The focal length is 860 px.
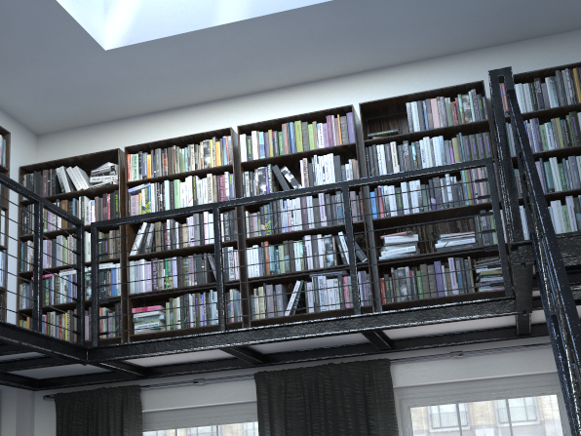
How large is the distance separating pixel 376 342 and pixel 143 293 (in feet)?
5.68

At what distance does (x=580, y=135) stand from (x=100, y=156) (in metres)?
3.46

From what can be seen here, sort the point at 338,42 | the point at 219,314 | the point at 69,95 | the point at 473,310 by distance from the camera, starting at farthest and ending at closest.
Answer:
the point at 69,95 → the point at 338,42 → the point at 219,314 → the point at 473,310

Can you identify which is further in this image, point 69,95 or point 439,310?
point 69,95

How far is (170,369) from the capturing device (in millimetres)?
6150

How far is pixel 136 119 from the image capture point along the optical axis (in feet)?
22.6

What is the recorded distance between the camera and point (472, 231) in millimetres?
5687

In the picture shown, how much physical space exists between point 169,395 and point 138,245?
3.63ft

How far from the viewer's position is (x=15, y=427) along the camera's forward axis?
6.11m

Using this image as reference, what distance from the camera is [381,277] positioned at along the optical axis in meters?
5.86

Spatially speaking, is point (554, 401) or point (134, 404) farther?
point (134, 404)

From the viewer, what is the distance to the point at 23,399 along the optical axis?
20.5 feet

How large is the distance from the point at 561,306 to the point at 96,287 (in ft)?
12.0

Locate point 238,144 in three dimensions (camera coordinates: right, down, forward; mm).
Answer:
(-379, -528, 6251)

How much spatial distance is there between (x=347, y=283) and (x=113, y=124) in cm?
244

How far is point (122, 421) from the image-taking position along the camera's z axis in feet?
20.0

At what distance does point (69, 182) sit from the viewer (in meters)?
6.56

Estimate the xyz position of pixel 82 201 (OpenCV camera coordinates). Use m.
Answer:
(-1.58, -0.13, 6.48)

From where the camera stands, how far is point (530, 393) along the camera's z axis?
565 centimetres

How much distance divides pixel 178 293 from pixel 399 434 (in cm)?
182

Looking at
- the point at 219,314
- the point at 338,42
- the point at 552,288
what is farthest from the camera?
the point at 338,42

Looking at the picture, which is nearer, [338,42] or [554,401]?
[554,401]

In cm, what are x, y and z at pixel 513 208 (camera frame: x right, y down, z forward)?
(97, -4, 381)
